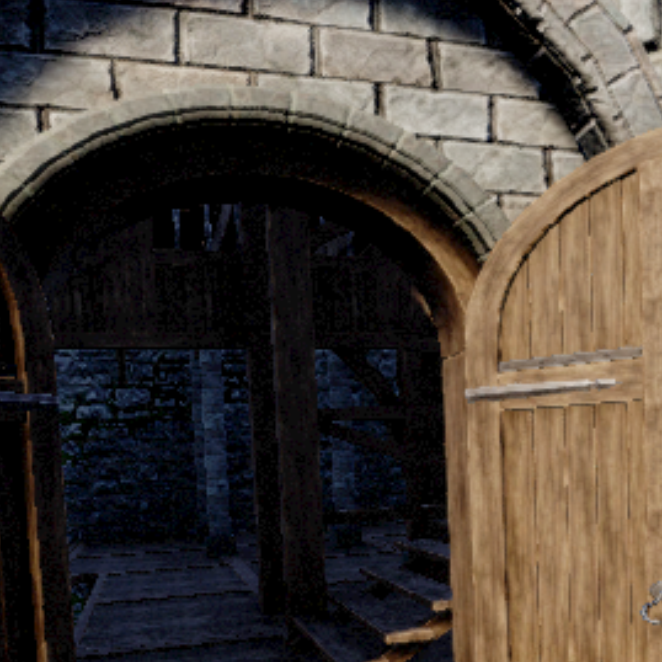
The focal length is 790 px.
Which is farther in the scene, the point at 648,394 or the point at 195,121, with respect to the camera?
the point at 195,121

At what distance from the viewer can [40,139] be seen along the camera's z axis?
288 centimetres

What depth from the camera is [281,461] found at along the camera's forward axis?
22.6 ft

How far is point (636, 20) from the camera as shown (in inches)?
138

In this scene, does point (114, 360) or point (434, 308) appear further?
point (114, 360)

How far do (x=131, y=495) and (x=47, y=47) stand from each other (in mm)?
17754

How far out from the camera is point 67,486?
19567 millimetres

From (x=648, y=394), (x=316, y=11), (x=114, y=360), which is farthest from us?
(x=114, y=360)

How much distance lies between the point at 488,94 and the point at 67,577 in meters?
2.45

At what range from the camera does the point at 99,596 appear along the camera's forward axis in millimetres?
10440

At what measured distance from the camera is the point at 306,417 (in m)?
7.01

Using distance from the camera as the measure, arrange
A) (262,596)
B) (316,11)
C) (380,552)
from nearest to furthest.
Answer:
(316,11), (262,596), (380,552)

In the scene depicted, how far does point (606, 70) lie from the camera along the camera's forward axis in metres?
3.27

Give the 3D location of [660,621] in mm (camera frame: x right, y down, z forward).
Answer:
(1139, 993, 2485)

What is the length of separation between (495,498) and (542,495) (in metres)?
0.18

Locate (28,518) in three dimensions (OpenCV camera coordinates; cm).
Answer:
(-100, 64, 262)

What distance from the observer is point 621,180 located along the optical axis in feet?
9.54

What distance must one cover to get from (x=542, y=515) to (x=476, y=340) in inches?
28.8

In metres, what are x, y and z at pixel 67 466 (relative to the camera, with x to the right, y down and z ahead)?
(-6.43, 3.48, 19.66)

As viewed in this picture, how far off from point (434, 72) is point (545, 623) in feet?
7.19

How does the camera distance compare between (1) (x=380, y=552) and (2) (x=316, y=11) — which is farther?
(1) (x=380, y=552)

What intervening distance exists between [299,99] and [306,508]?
4466mm

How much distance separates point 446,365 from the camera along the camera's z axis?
3571mm
